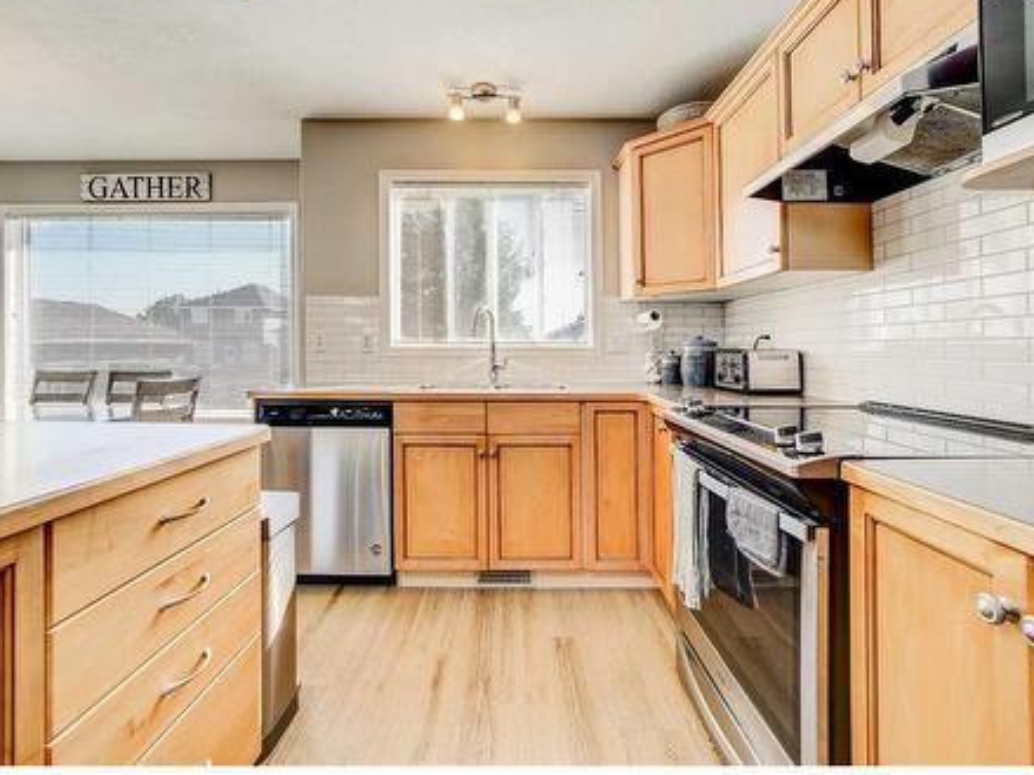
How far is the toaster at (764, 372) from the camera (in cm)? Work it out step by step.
Opposite edges: (714, 374), (804, 374)
True size ≈ 37.9 cm
Apparent size = 804 − 714 = 90 px
Focal length ≈ 620 px
Depth = focal length × true size ÷ apparent size = 620 × 37.9 ÷ 90 = 261.1 cm
